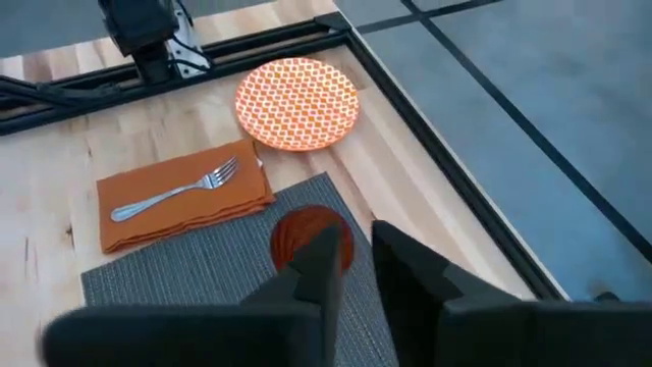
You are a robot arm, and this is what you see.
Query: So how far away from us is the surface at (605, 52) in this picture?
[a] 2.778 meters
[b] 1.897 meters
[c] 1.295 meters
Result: [b] 1.897 meters
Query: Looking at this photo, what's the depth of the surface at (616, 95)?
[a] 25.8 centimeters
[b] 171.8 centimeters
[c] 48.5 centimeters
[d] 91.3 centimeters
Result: [b] 171.8 centimeters
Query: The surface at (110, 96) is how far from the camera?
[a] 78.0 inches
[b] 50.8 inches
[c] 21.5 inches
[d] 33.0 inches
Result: [c] 21.5 inches
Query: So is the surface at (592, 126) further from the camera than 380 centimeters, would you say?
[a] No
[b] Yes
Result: [a] No
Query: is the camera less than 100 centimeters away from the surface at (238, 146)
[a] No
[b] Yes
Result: [b] Yes
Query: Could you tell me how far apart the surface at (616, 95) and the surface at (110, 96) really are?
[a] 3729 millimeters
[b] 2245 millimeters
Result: [b] 2245 millimeters
